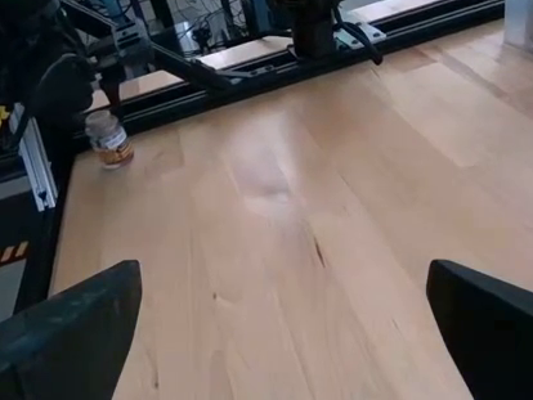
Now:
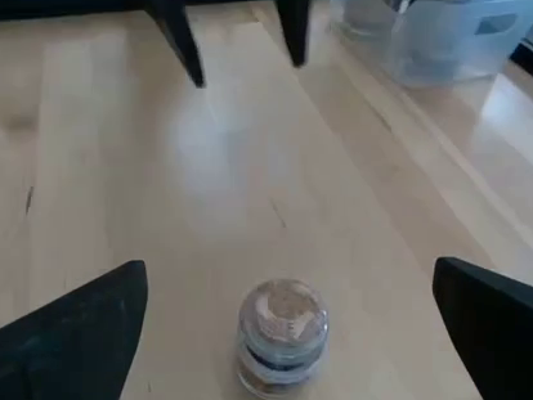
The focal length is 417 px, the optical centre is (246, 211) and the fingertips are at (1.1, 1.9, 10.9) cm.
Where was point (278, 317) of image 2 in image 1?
out of view
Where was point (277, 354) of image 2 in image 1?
out of view
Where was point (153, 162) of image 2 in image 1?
[410, 203]
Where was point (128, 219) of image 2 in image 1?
[418, 256]
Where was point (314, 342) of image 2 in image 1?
out of view
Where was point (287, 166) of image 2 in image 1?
out of view
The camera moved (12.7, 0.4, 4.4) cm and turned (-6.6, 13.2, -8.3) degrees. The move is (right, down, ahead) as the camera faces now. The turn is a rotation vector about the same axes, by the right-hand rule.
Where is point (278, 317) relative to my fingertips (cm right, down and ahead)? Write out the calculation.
In image 1: out of view, so can't triangulate
Depth ~ 17.0 cm
Right of the camera = (x - centre x) * depth / focal length = (278 - 246) * 17.0 / 417 = 1.3 cm
Down from the camera = (y - centre y) * depth / focal length = (317 - 211) * 17.0 / 417 = 4.3 cm
From the fingertips = (right, down, depth) - fingertips = (1.3, 4.3, 17.0) - (1.1, 1.9, 10.9) = (0.2, 2.4, 6.1) cm
If I closed now, would that point be between the fingertips? no
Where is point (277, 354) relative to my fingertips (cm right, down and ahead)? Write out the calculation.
In image 1: out of view, so can't triangulate
Depth ~ 16.9 cm
Right of the camera = (x - centre x) * depth / focal length = (277 - 246) * 16.9 / 417 = 1.3 cm
Down from the camera = (y - centre y) * depth / focal length = (354 - 211) * 16.9 / 417 = 5.8 cm
From the fingertips = (right, down, depth) - fingertips = (1.3, 5.8, 16.9) - (1.1, 1.9, 10.9) = (0.2, 3.9, 6.0) cm
If I closed now, would that point be between the fingertips? no
